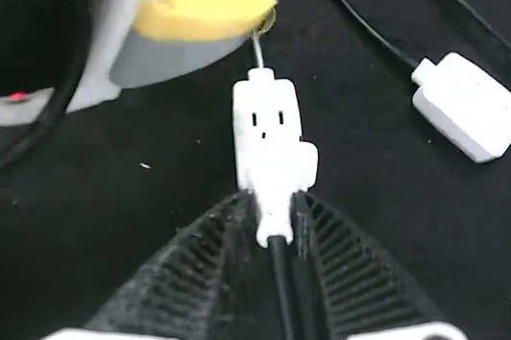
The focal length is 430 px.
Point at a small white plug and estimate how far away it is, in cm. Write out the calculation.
Location: (481, 117)
Endpoints: (442, 131), (488, 76)
Apparent size = √((488 - 442)² + (131 - 76)²) = 72 px
Physical size ≈ 3.4 cm
Distance = focal length × physical size / apparent size = 430 × 3.4 / 72 = 20.3 cm
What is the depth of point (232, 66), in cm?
21.2
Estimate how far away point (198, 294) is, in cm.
9.0
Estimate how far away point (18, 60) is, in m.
0.08
